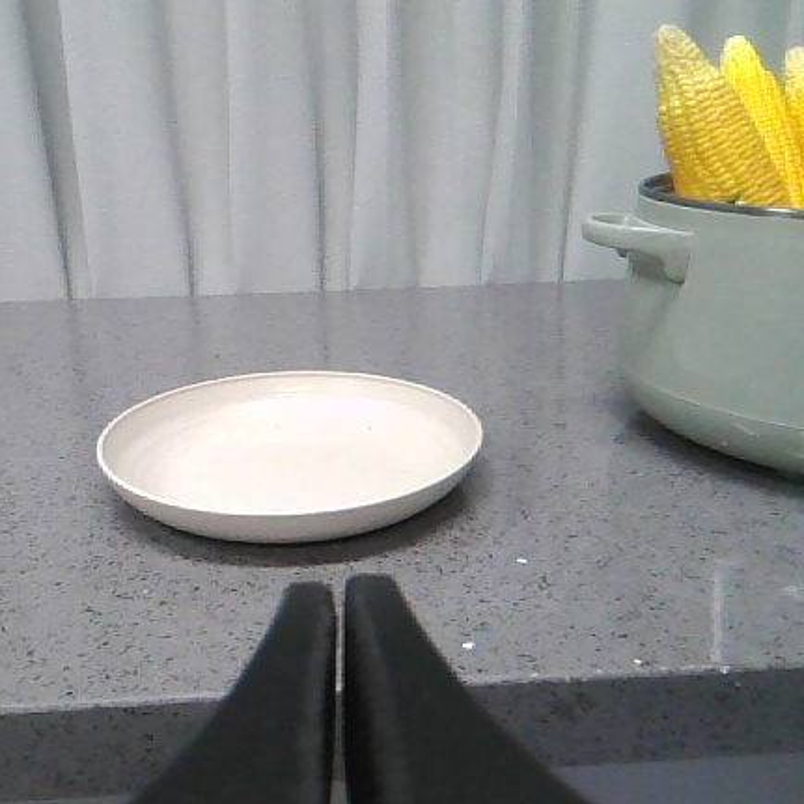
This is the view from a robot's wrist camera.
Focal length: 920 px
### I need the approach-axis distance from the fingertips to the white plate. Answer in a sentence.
The forward distance from the fingertips along the approach axis to the white plate is 35.5 centimetres.

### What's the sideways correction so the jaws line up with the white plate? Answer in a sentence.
With respect to the gripper tips, the lateral displacement of the white plate is 1.0 centimetres left.

